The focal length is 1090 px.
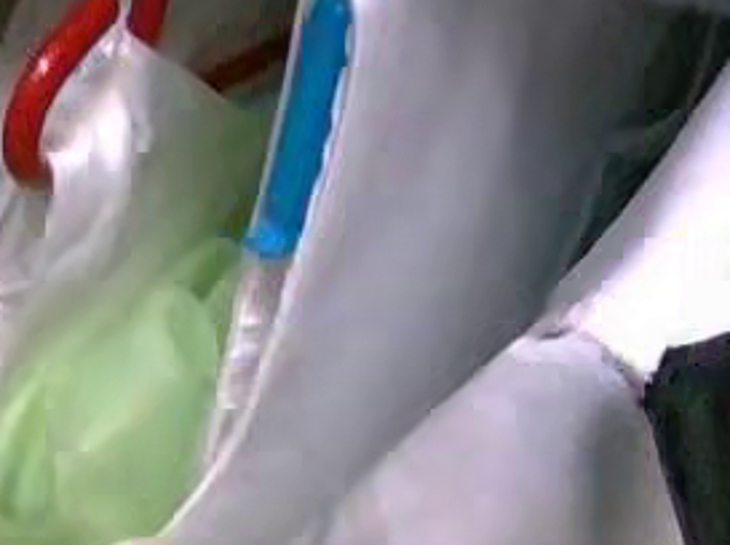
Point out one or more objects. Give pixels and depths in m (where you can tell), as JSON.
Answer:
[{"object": "red hanger hook", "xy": [54, 57]}, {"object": "blue clip", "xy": [306, 124], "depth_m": 0.160}]

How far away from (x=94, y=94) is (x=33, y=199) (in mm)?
39

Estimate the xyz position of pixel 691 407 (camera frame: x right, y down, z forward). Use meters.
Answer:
(0.028, 0.012, 0.099)

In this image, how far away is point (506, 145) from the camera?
0.578 ft

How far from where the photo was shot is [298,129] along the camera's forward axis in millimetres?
161

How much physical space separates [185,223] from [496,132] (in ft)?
0.239

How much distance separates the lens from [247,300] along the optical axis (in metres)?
0.188

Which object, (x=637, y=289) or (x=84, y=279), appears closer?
(x=637, y=289)

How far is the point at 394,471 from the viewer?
0.361 ft

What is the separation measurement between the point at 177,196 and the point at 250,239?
0.139 ft

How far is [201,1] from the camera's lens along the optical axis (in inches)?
8.09

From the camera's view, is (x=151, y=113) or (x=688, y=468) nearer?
(x=688, y=468)

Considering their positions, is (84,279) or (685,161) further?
(84,279)

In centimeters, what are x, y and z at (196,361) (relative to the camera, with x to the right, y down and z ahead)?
(-3.4, 1.8, 21.6)

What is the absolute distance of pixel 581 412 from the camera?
11.1 cm

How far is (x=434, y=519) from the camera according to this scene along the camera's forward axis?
0.356 ft

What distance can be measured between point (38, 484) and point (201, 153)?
0.288 ft

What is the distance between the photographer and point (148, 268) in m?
0.221
